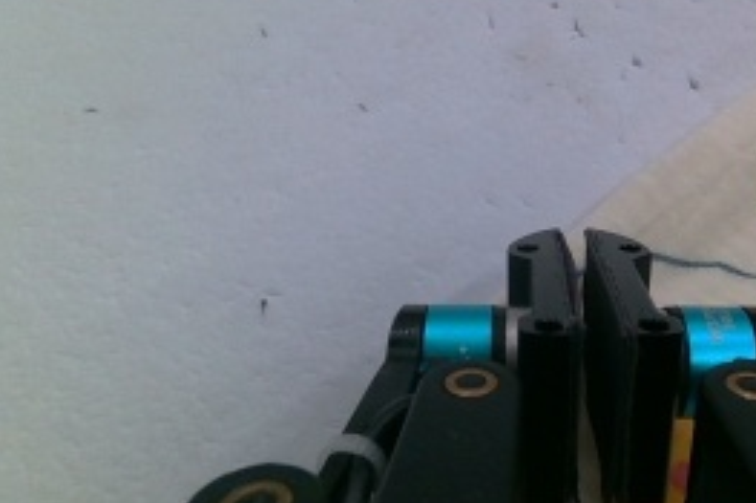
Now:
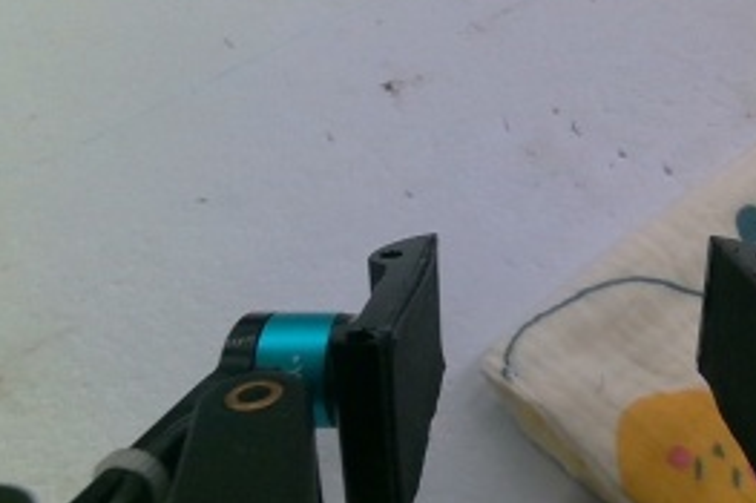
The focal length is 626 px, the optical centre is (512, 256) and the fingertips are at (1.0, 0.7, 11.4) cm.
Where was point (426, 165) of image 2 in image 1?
[387, 70]
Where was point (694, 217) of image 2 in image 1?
[719, 162]
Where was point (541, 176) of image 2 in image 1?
[534, 88]
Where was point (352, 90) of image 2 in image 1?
out of view
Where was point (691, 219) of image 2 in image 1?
[715, 166]
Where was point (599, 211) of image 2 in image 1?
[606, 135]
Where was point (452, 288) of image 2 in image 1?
[416, 232]
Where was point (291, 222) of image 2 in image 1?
[208, 141]
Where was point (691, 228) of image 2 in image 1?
[713, 179]
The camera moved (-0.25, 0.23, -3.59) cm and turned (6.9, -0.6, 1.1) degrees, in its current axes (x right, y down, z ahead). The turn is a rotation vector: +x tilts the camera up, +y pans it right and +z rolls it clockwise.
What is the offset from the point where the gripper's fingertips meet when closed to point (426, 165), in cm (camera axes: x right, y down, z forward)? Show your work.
Match in image 1: (387, 70)
Lens distortion: small
Without the rotation = (387, 70) rotated by (-6.9, 0.6, -1.1) degrees = (394, 152)
Parallax in x = 394 - 426 = -32 px
Pixels from centre = 394 - 512 = -118 px
Depth = (focal length × move right - pixels from centre × move ahead) / parallax = (626 × (-0.25) - (-118) × (-3.59)) / (-32) = (-156.5 - 423.62) / (-32) = -580.12 / (-32) = 18.1 cm
Right of the camera = (x - centre x) × depth / focal length = (426 - 512) × 18.1 / 626 = -2.5 cm
Down from the camera = (y - centre y) × depth / focal length = (165 - 256) × 18.1 / 626 = -2.6 cm
From the fingertips = (right, down, depth) - fingertips = (-2.5, -2.6, 18.1) - (1.0, 0.7, 11.4) = (-3.5, -3.3, 6.7) cm
Between the fingers? no
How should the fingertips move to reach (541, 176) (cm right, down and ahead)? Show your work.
Match in image 1: (534, 88)
Lens distortion: small
Without the rotation = (534, 88) rotated by (-6.9, 0.6, -1.1) degrees = (538, 166)
Parallax in y = 166 - 176 = -10 px
Pixels from centre = 166 - 256 = -90 px
Depth = (focal length × move down - pixels from centre × move ahead) / parallax = (626 × 0.23 - (-90) × (-3.59)) / (-10) = (143.98 - 323.1) / (-10) = -179.12 / (-10) = 17.9 cm
Right of the camera = (x - centre x) × depth / focal length = (541 - 512) × 17.9 / 626 = 0.8 cm
Down from the camera = (y - centre y) × depth / focal length = (176 - 256) × 17.9 / 626 = -2.3 cm
From the fingertips = (right, down, depth) - fingertips = (0.8, -2.3, 17.9) - (1.0, 0.7, 11.4) = (-0.2, -3.0, 6.5) cm
Between the fingers? no
